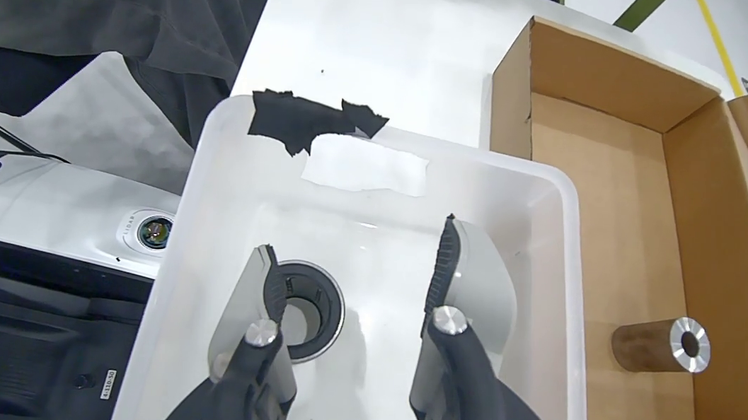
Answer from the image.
For my lab report, what is the width of the metal cylinder?
A: 0.070 m B: 0.020 m C: 0.037 m D: 0.132 m
C
Give the depth of the metal cylinder relative to the camera.
A: 0.386 m B: 0.647 m C: 0.231 m
C
How far is the tray from me, looking through this camera?
A: 0.161 m B: 0.092 m
A
